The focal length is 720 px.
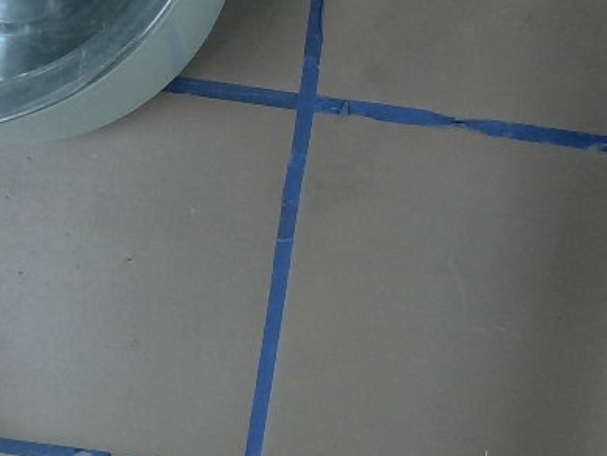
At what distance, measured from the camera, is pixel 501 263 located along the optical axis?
0.451m

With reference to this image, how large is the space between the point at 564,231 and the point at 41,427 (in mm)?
344

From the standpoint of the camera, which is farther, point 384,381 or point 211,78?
point 384,381

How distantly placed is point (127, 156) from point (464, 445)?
10.86 inches

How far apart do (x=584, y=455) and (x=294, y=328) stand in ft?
0.660

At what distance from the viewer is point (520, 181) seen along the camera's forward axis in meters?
0.446

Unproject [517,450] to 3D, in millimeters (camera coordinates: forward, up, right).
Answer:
(467, -140, 134)

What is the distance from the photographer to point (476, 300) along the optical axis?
1.487 feet

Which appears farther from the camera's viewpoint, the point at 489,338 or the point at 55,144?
the point at 489,338

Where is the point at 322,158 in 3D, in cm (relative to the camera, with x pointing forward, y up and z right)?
(43.6, 4.2, 1.1)

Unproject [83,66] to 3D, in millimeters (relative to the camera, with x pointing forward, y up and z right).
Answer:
(299, 68, -93)

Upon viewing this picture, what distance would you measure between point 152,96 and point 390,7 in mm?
149

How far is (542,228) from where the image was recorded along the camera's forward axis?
450mm

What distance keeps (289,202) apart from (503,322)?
15.2 centimetres

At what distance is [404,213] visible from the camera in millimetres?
443

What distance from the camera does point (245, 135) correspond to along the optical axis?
43.1 cm

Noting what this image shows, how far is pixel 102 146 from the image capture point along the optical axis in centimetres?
42.6

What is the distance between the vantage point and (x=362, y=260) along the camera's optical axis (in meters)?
0.445

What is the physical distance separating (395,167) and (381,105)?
0.125 ft

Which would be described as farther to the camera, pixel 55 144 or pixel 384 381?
pixel 384 381

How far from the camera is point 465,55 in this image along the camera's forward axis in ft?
1.425
